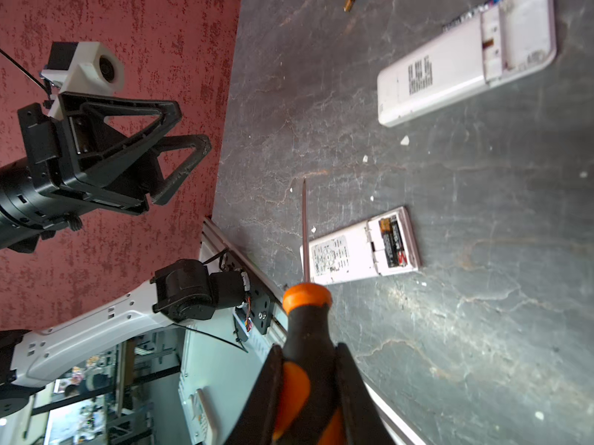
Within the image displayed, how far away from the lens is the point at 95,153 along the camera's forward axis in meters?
0.183

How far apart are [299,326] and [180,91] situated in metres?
0.683

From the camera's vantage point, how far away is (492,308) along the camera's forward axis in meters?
0.184

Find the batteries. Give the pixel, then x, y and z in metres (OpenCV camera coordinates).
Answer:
(391, 243), at (0.091, 0.018, 0.236)

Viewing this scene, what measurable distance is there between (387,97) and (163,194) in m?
0.238

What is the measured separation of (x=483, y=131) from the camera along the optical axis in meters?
0.190

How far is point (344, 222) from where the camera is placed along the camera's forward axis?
30.3 cm

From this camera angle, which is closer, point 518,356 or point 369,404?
point 369,404

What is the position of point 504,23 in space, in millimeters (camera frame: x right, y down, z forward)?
(147, -132, 169)

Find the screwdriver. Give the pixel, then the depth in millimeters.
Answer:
(305, 308), 94 millimeters

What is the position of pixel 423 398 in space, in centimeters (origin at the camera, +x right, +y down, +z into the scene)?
(11.3, 14.7, 22.4)

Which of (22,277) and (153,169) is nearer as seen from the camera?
(153,169)

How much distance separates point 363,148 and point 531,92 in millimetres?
146

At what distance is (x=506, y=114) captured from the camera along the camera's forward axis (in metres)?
0.178

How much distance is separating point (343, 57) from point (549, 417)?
363 millimetres

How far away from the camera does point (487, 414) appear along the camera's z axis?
185 millimetres

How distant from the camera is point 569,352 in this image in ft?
0.498

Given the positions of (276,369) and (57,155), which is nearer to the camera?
(276,369)

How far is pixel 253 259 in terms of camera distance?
19.22 inches
